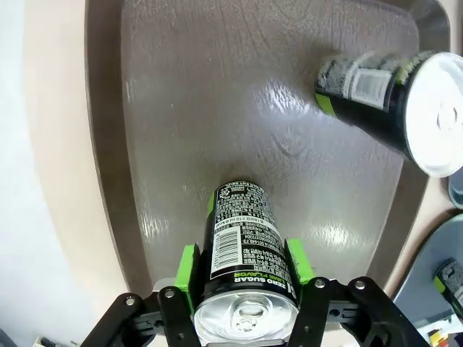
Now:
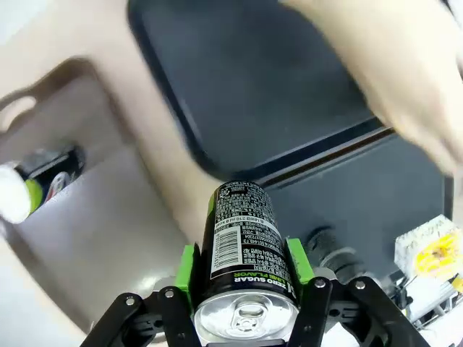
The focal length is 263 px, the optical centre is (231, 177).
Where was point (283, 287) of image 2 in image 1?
on the gripper
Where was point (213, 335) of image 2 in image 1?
moved
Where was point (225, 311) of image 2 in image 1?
moved
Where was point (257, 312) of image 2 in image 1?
moved
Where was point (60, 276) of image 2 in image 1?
[165, 238]
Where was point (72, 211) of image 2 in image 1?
[289, 155]
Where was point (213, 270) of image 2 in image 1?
on the gripper
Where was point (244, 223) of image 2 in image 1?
moved
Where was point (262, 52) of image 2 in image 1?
out of view
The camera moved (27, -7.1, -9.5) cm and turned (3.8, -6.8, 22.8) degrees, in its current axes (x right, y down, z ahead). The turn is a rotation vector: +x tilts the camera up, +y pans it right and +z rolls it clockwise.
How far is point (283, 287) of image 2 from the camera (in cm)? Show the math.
Same point in image 1: it moves with the camera, so can't triangulate
Depth by eye ~ 10.4 cm
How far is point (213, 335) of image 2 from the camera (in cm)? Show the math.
Same point in image 1: it moved, so can't triangulate
Depth by eye ~ 10.7 cm
